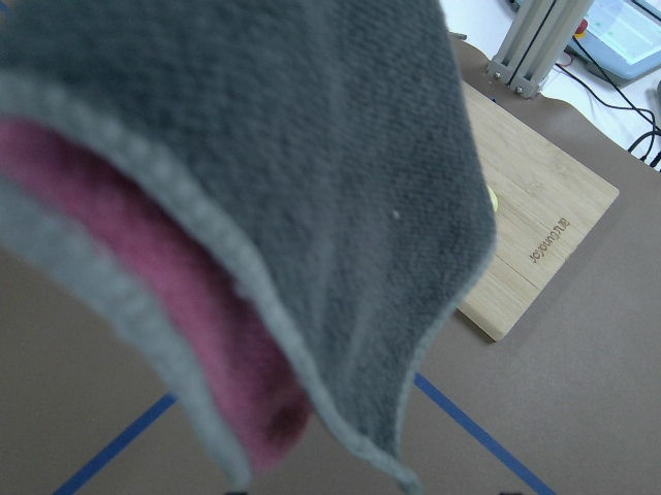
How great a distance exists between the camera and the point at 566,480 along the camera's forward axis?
0.374 m

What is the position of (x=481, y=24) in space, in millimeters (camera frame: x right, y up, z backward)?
(263, 389, -836)

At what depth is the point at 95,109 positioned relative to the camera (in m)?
0.079

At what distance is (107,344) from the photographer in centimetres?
38.6

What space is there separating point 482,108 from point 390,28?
47.2 centimetres

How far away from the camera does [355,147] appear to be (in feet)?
0.390

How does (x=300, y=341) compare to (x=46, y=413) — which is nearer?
(x=300, y=341)

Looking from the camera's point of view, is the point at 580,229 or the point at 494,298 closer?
the point at 494,298

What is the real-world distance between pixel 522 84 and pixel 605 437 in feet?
1.319

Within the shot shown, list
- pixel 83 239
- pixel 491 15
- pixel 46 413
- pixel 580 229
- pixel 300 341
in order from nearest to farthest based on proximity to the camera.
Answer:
1. pixel 83 239
2. pixel 300 341
3. pixel 46 413
4. pixel 580 229
5. pixel 491 15

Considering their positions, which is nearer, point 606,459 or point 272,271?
point 272,271

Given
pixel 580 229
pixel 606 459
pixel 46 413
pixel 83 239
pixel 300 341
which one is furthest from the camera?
pixel 580 229

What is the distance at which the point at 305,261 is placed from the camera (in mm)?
105

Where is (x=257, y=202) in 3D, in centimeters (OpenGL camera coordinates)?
(-1.5, 0.9, -9.5)

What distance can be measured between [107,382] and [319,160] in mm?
340

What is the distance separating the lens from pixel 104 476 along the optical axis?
33.9 cm

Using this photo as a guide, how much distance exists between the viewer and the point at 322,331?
111mm

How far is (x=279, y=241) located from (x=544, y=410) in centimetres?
38.2

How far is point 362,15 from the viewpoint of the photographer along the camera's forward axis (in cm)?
12.0

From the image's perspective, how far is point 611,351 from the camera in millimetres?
436

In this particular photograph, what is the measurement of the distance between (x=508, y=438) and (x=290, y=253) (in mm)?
357

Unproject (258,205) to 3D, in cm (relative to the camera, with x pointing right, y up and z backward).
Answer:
(-1.5, 0.8, -9.6)

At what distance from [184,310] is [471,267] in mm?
85
